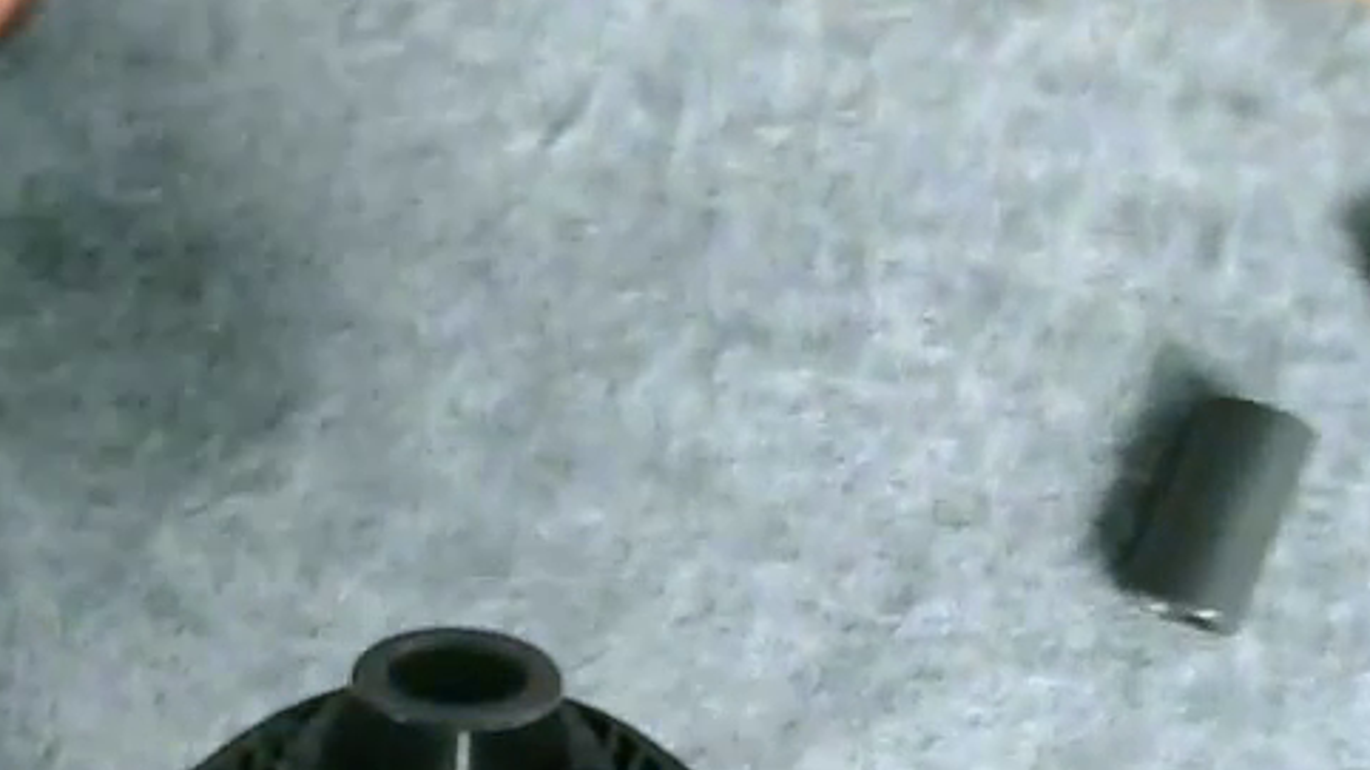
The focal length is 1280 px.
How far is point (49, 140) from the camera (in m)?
0.208
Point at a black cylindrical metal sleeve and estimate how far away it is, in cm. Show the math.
Pixel: (1223, 498)
Endpoints: (1173, 619), (1257, 405)
Apparent span = sqrt((1257 - 1173)^2 + (619 - 405)^2) = 230 px
Real span ≈ 3.4 cm
Depth = focal length * real span / apparent span = 1280 * 3.4 / 230 = 18.9 cm
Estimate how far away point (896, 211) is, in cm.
20.8
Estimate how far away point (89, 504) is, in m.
0.204
